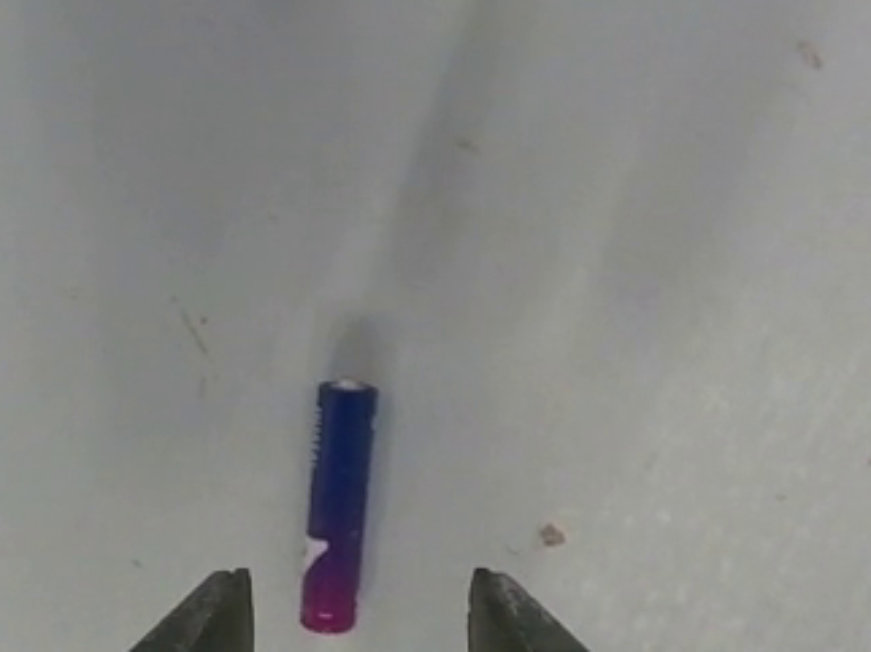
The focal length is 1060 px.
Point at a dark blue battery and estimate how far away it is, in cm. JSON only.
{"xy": [344, 428], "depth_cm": 17.4}
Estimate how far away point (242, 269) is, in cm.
17.7
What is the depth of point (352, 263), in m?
0.175
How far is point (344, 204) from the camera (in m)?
0.173
